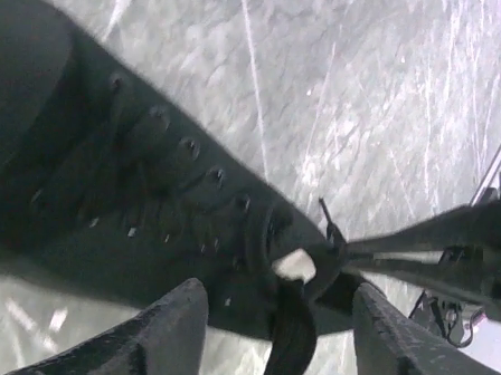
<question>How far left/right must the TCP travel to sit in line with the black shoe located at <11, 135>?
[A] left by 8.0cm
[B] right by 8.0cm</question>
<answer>[A] left by 8.0cm</answer>
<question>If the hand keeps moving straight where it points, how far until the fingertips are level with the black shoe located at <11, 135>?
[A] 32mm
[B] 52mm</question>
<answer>[A] 32mm</answer>
